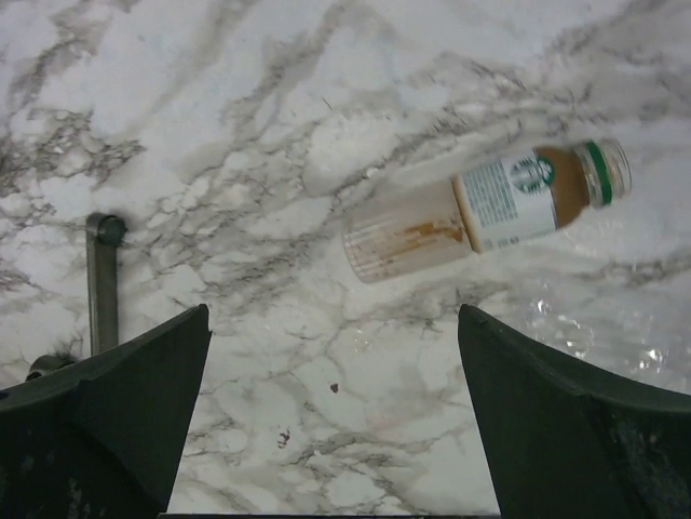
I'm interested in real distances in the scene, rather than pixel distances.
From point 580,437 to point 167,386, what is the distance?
0.327ft

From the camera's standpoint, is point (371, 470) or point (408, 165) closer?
point (408, 165)

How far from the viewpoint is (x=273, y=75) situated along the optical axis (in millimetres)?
305

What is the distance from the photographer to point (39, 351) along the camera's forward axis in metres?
0.453

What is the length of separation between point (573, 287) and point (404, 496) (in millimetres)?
243

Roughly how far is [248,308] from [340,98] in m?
0.189

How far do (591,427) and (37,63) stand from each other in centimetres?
45.6

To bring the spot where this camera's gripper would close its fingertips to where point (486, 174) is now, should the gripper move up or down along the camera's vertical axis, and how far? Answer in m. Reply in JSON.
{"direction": "up", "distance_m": 0.071}

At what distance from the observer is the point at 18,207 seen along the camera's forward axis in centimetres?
40.1

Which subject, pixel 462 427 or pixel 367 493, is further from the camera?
pixel 367 493

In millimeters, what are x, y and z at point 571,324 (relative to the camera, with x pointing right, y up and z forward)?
(161, -45, 304)

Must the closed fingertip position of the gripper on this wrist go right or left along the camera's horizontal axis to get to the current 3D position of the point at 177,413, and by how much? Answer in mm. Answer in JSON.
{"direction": "left", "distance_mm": 44}

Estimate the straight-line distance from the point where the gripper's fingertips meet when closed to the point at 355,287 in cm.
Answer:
18.9

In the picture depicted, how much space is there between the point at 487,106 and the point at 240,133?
181 mm

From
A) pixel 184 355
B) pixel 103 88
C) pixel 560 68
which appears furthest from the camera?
pixel 103 88

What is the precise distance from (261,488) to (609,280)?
0.373 metres

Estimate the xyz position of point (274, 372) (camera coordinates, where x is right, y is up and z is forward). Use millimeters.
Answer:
(-67, -99, 382)

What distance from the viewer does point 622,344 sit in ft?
0.979

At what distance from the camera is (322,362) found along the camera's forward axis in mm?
366

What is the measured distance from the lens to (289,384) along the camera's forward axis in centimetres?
38.1

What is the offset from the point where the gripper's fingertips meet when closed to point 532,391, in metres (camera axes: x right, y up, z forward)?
(0.045, -0.008, -0.059)

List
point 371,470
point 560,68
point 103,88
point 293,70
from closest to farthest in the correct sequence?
point 560,68 → point 293,70 → point 103,88 → point 371,470

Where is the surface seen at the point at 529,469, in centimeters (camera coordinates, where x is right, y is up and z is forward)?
(4.0, -4.6, 9.2)

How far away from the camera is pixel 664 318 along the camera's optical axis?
0.286m

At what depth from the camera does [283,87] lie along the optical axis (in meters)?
0.306

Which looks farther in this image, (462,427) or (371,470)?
(371,470)

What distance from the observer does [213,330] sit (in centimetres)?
38.5
